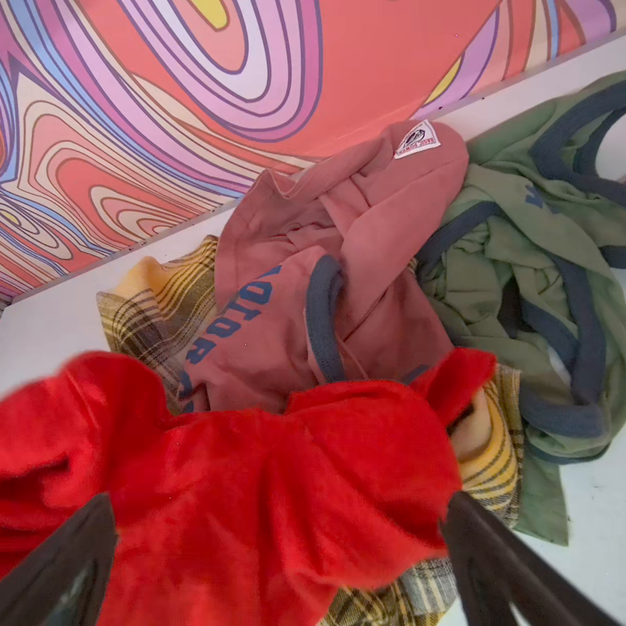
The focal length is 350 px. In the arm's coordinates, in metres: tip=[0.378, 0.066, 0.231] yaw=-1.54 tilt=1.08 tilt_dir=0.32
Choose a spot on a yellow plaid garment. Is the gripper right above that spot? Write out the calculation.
Yellow plaid garment: at (156, 309)
Spot straight below the gripper: (409, 526)
Offset right in the image ≈ -0.139 m
Offset up in the image ≈ 0.140 m
Image right, in the arm's axes = (cos(yaw), sin(yaw)) = (cos(-1.54), sin(-1.54)) = (0.031, -1.000)
Image up, in the arm's axes = (-sin(yaw), cos(yaw)) = (1.000, 0.031)
Move = offset right × image right + offset up × image up = -0.139 × (0.031, -1.000) + 0.140 × (1.000, 0.031) = (0.136, 0.143) m
Target = tip + move = (0.378, 0.066) + (0.136, 0.143) = (0.514, 0.209) m
Distance to move = √(0.136² + 0.143²) = 0.197 m
Lined up (within 0.02 m)? 0.197 ≥ 0.02, so no
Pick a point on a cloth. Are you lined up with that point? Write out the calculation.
Cloth: at (323, 309)
Spot straight below the gripper: (409, 526)
Offset right in the image ≈ -0.012 m
Offset up in the image ≈ 0.117 m
Image right, in the arm's axes = (cos(yaw), sin(yaw)) = (cos(-1.54), sin(-1.54)) = (0.031, -1.000)
Image up, in the arm's axes = (-sin(yaw), cos(yaw)) = (1.000, 0.031)
Move = offset right × image right + offset up × image up = -0.012 × (0.031, -1.000) + 0.117 × (1.000, 0.031) = (0.117, 0.016) m
Target = tip + move = (0.378, 0.066) + (0.117, 0.016) = (0.495, 0.082) m
Distance to move = √(0.117² + 0.016²) = 0.118 m
Lined up (within 0.02 m)? 0.118 ≥ 0.02, so no
